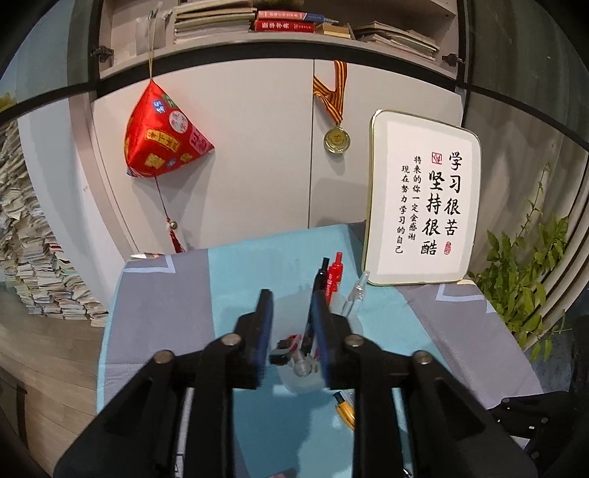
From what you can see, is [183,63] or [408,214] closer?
[408,214]

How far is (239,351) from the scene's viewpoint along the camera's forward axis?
2.85 inches

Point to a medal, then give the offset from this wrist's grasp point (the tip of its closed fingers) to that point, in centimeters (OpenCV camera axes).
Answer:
[335, 139], offset (9.5, -27.3, 36.6)

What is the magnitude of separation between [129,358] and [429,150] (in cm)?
47.9

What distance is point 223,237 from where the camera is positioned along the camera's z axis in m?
0.61

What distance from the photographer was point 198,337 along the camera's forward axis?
23.7 centimetres

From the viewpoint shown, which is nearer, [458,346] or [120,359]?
[120,359]

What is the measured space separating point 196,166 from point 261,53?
0.30m

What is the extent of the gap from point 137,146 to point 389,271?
1.389 feet

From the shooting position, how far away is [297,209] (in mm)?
614

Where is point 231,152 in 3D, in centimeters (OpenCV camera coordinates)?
(-14.5, -19.7, 46.9)

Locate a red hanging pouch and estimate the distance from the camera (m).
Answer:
[161,135], 0.296 m

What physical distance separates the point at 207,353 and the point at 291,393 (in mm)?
175

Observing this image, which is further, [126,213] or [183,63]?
[126,213]

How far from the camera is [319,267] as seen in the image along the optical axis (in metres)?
0.33

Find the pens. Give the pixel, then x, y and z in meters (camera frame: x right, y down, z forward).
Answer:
[332, 275], at (0.028, 0.027, 0.170)

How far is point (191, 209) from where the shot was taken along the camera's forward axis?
1.733 feet

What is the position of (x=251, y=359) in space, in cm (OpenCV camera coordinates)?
(-1.6, 4.2, 7.1)

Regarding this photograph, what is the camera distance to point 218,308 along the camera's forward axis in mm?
272

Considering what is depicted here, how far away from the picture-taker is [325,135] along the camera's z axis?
495 mm
